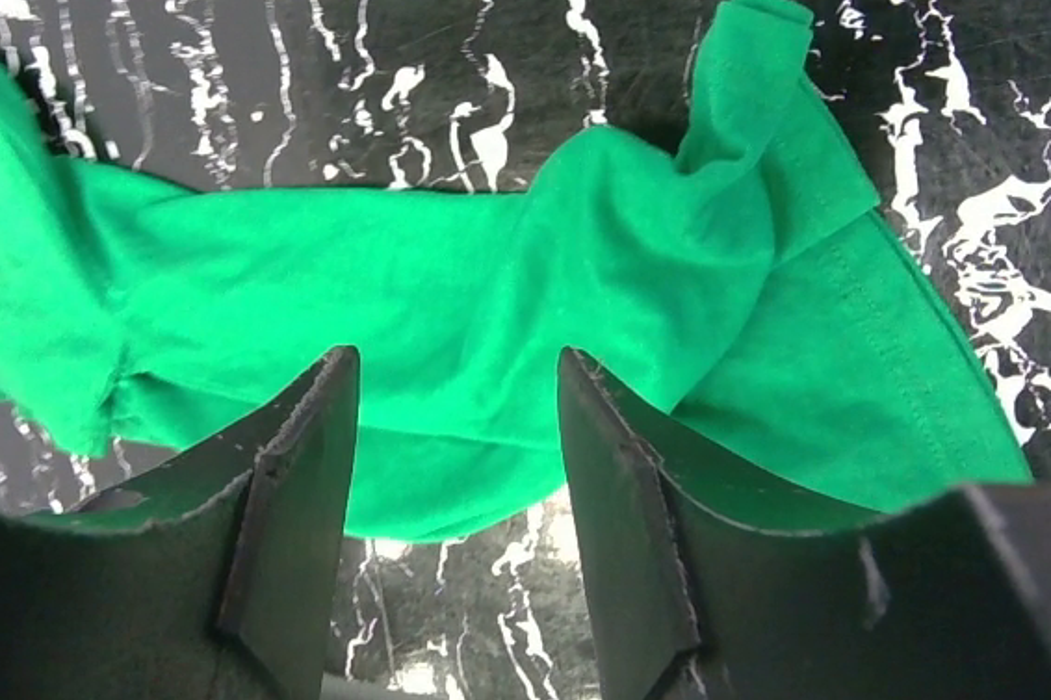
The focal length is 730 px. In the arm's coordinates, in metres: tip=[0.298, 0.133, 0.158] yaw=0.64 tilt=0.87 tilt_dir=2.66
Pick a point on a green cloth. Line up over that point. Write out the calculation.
Green cloth: at (730, 272)
Where the gripper would land: (600, 296)
Gap right in the picture ≈ 0.039 m
Gap up in the picture ≈ 0.009 m
Picture right, in the arm's axes = (cos(yaw), sin(yaw)) = (cos(0.64), sin(0.64)) = (0.802, 0.597)
Picture up, in the arm's axes = (-sin(yaw), cos(yaw)) = (-0.597, 0.802)
Move = gap right · picture right + gap up · picture up = 0.039 · (0.802, 0.597) + 0.009 · (-0.597, 0.802) = (0.026, 0.031) m
Target = tip + move = (0.298, 0.133) + (0.026, 0.031) = (0.324, 0.164) m
Length of the move = √(0.026² + 0.031²) = 0.040 m
Lined up before moving (within 0.02 m)? 0.040 ≥ 0.02, so no
